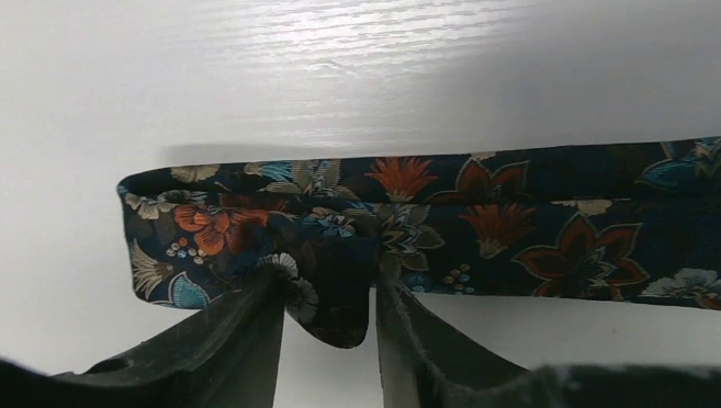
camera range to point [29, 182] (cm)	20
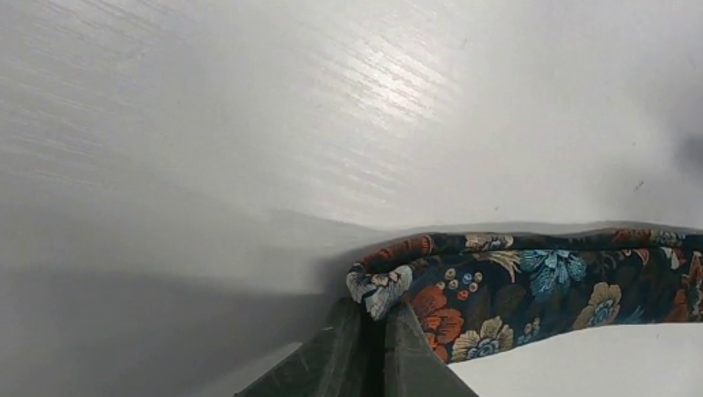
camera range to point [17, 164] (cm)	10
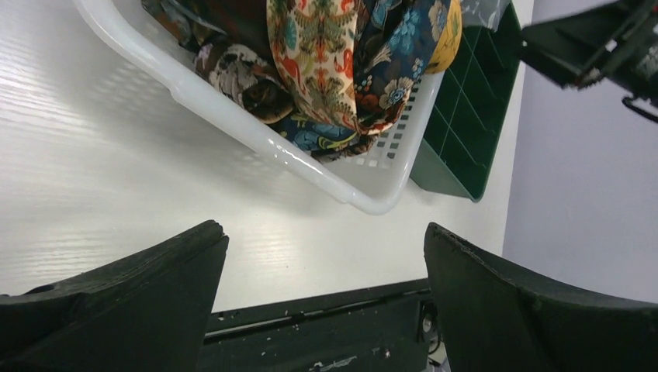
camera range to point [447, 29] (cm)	27
